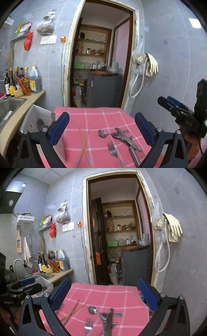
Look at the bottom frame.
**Camera-to-chopsticks @ (73, 311) range?**
28.3 cm

**What's the depth of point (147, 275) in this frame?**
108.2 cm

**The chopsticks @ (73, 311) are how far from point (139, 234)?**
193.5 cm

**What depth would a depth sensor at the camera report for point (123, 190)?**
150.2 cm

**camera to point (139, 234) longer than camera to point (84, 214)? Answer yes or no.**
Yes

